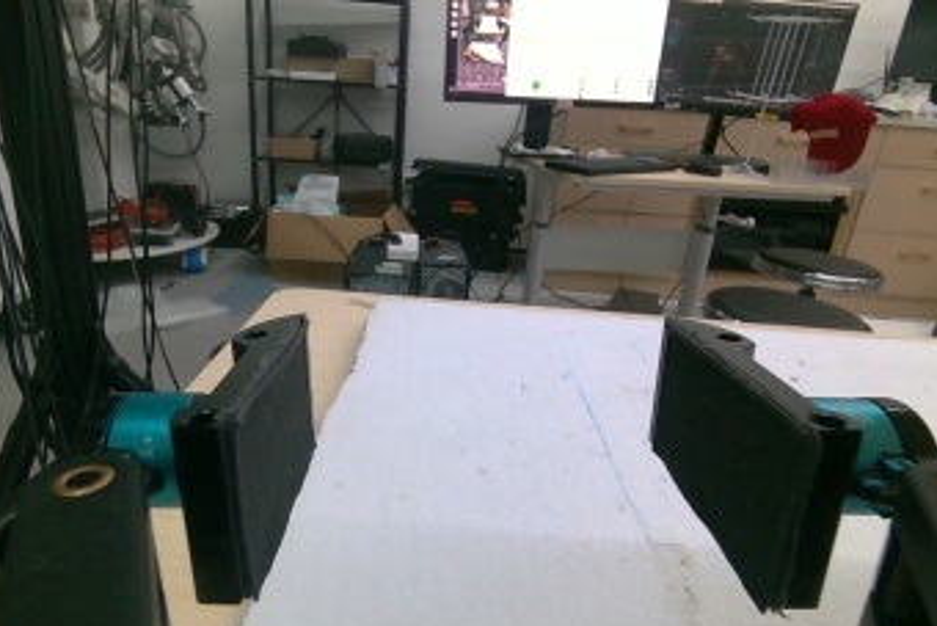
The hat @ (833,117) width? Approx. 19 cm
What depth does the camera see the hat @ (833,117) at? Approx. 151 cm
